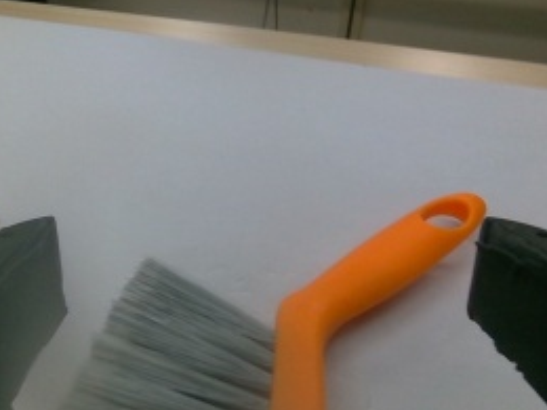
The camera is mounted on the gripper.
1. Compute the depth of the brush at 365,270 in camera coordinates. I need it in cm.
18.4 cm
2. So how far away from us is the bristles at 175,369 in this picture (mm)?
157 mm
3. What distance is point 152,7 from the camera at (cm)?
144.1 cm
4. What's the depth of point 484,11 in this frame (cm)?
127.8 cm
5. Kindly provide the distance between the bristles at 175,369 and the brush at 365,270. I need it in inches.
3.2 in
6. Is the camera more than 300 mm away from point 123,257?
no
